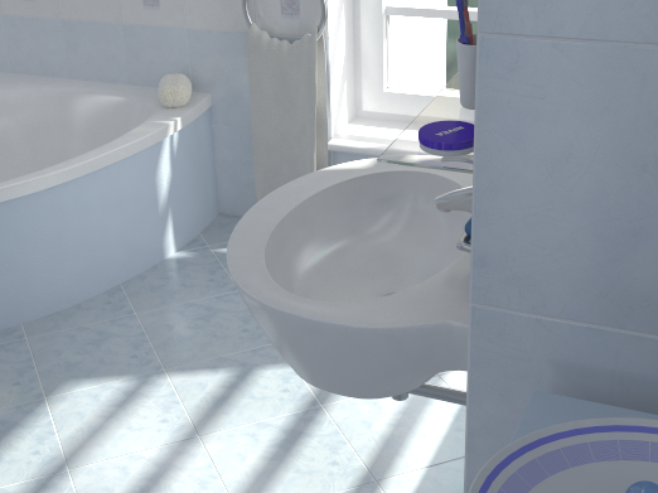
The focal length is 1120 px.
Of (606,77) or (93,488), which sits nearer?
(606,77)

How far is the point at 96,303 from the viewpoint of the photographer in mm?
3401

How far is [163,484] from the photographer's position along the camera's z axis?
8.61ft

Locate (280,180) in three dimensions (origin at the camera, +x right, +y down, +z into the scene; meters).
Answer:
(-0.16, -0.22, 3.70)

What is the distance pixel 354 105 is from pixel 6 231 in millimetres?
1265

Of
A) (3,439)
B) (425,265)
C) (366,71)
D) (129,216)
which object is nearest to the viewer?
(425,265)

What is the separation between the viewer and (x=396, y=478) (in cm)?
263

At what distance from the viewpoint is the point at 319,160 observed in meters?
3.66

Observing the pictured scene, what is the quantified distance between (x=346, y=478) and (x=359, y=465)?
0.06 meters

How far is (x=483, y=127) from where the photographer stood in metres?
1.26

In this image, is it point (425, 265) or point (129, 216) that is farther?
point (129, 216)

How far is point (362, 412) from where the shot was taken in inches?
113

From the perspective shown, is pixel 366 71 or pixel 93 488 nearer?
pixel 93 488

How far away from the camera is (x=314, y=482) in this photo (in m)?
2.62

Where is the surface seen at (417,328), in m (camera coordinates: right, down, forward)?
(0.13, 0.12, 1.62)

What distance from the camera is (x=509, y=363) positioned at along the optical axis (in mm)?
1380

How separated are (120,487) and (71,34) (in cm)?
185

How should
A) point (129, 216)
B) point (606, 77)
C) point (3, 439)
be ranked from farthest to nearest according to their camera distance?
point (129, 216) → point (3, 439) → point (606, 77)

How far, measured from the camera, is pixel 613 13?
1149 millimetres

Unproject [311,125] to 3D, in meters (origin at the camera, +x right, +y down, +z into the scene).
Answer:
(-0.06, -0.38, 3.55)

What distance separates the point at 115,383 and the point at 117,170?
708mm

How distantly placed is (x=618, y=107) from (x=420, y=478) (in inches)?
62.9

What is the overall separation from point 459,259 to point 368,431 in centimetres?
108
